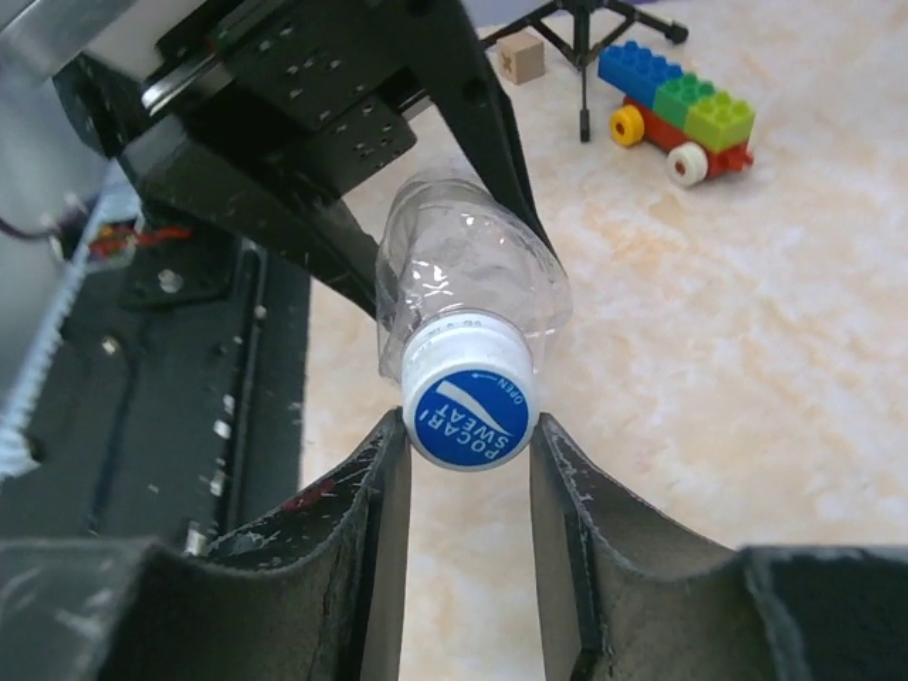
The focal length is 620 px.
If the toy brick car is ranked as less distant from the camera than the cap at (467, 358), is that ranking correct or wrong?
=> wrong
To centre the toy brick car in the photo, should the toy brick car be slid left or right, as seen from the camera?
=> left
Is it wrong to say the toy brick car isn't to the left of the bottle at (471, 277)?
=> no
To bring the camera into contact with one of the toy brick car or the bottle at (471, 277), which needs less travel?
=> the bottle
